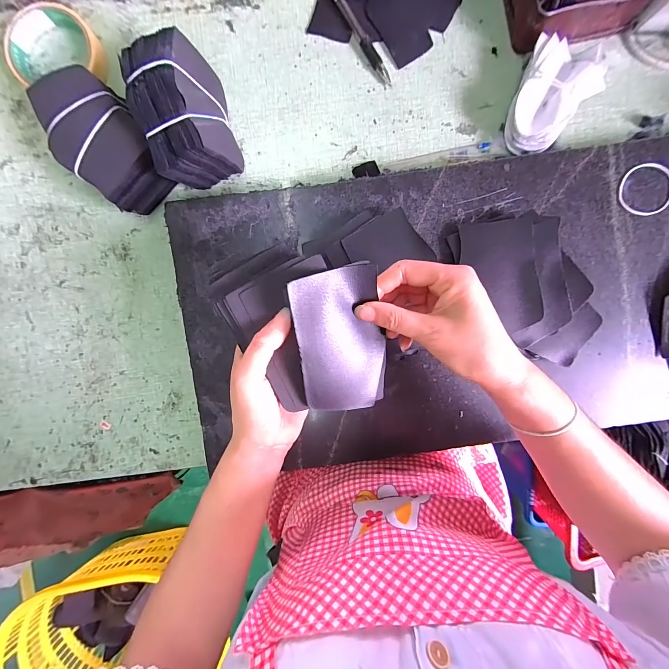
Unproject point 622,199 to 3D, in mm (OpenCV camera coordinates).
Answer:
(304, -142, 334)

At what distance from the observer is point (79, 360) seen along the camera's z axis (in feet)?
1.175

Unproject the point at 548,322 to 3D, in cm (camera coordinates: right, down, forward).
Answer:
(21.8, -1.2, 32.2)

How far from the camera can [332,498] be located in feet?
1.152

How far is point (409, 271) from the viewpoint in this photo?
23.7 cm

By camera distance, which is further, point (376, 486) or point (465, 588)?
point (376, 486)

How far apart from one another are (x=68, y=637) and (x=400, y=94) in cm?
172.5

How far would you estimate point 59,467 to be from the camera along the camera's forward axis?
365mm

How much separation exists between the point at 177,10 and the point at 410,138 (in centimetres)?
28.6

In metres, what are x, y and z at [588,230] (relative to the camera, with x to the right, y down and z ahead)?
(0.269, -0.109, 0.334)

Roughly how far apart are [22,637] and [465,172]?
161.8 centimetres

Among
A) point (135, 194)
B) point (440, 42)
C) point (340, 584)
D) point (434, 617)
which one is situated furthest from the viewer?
point (440, 42)

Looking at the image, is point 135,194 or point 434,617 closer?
point 434,617

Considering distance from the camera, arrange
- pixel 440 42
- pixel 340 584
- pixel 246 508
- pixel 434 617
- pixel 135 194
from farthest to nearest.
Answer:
pixel 440 42 → pixel 135 194 → pixel 246 508 → pixel 340 584 → pixel 434 617

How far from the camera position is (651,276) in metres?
0.338

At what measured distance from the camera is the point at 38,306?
35.4cm

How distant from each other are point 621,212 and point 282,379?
15.35 inches

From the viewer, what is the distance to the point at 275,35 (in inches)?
13.56

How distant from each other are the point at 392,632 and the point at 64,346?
41.0 cm

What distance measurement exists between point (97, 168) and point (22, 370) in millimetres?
242

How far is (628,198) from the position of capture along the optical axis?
33.4cm

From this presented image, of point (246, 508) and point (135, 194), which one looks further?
point (135, 194)

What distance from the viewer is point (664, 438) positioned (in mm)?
581
